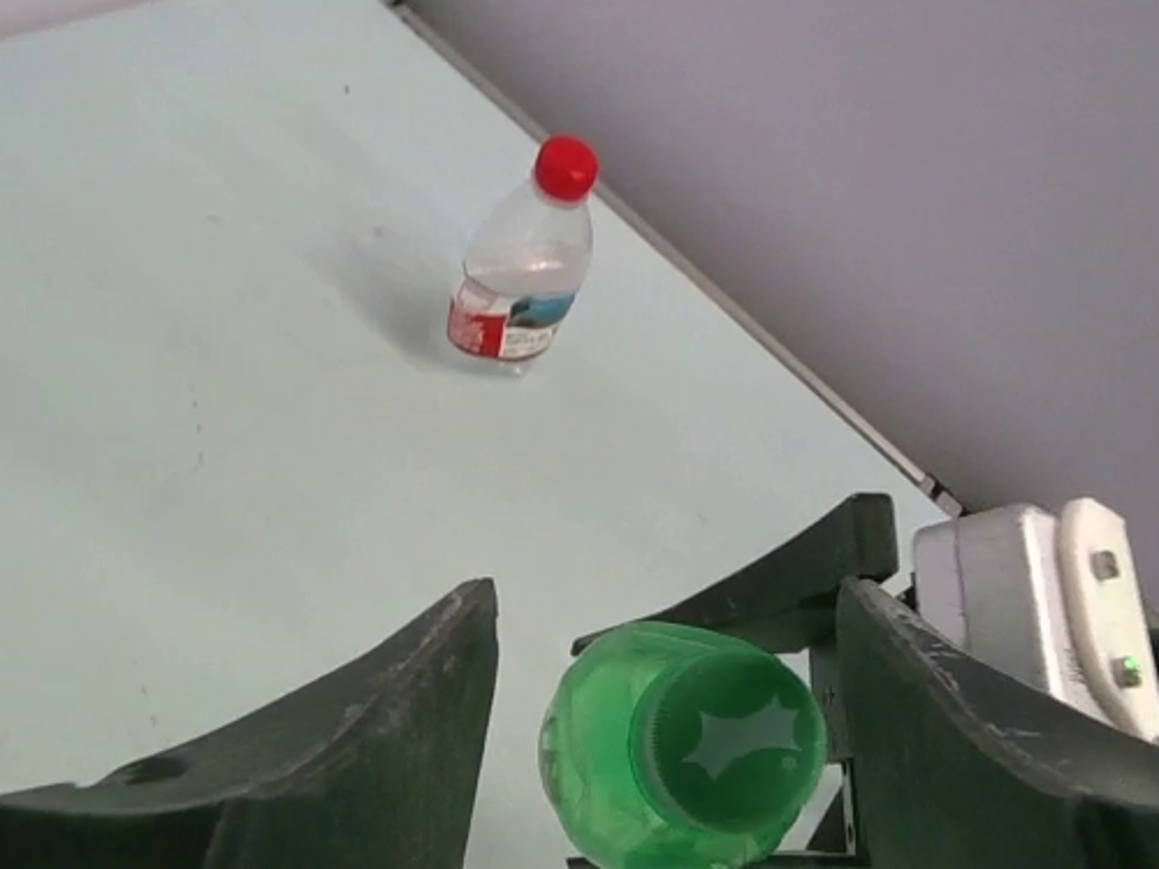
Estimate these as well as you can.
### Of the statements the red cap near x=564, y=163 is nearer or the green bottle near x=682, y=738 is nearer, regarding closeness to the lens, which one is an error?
The red cap is nearer.

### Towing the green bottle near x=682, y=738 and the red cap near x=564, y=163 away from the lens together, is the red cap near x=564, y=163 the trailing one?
No.

